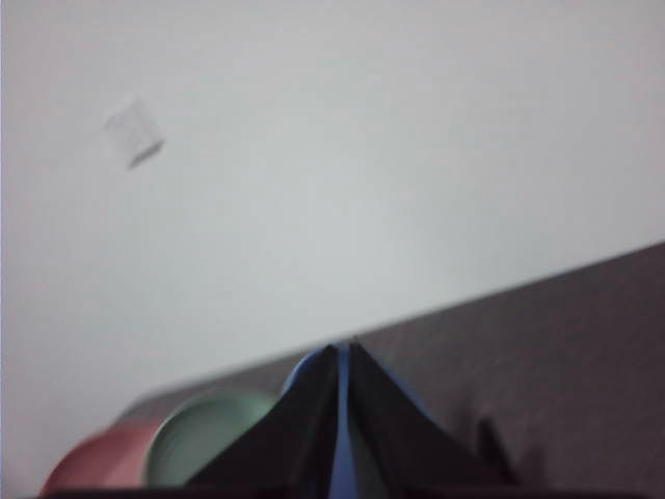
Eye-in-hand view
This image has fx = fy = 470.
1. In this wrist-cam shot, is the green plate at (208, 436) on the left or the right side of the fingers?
Left
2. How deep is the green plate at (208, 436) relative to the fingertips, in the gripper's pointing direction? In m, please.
Roughly 0.262 m
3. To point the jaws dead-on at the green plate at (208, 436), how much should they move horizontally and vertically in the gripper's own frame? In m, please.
Left: 0.131 m and down: 0.269 m
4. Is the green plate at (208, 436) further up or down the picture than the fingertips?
Down
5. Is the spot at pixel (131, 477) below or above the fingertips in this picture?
Below
